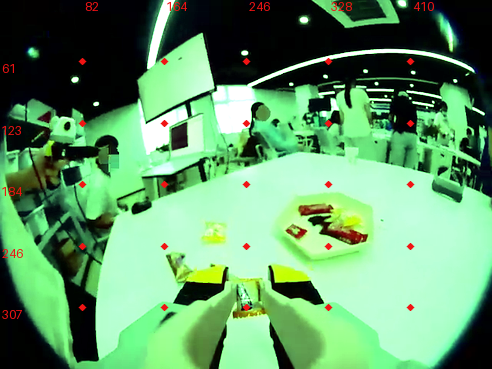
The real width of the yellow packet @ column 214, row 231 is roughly 0.049 m.
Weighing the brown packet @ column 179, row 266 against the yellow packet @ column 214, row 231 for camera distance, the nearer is the brown packet.
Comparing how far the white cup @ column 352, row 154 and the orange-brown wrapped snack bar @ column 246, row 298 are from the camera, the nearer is the orange-brown wrapped snack bar.
